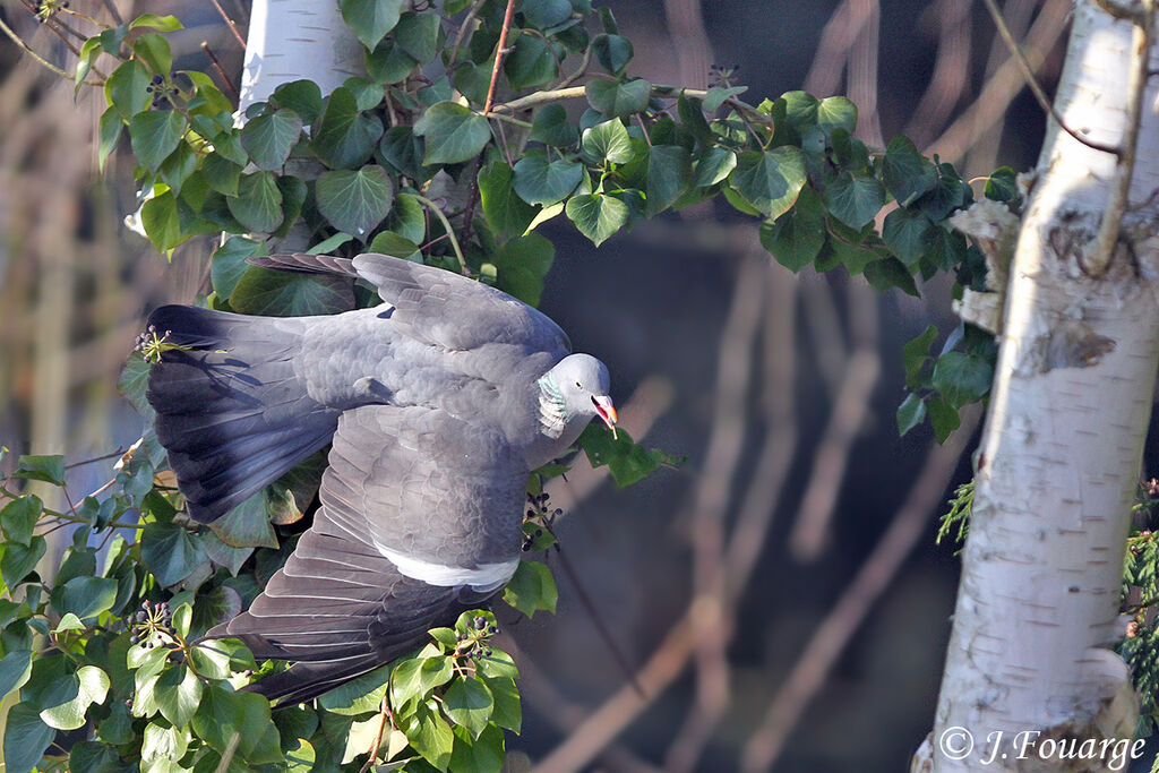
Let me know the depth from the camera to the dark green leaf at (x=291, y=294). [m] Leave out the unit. 1.087
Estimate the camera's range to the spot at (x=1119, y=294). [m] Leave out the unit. 1.018
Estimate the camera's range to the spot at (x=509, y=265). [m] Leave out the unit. 1.123
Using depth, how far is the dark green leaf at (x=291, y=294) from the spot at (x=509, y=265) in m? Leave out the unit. 0.175
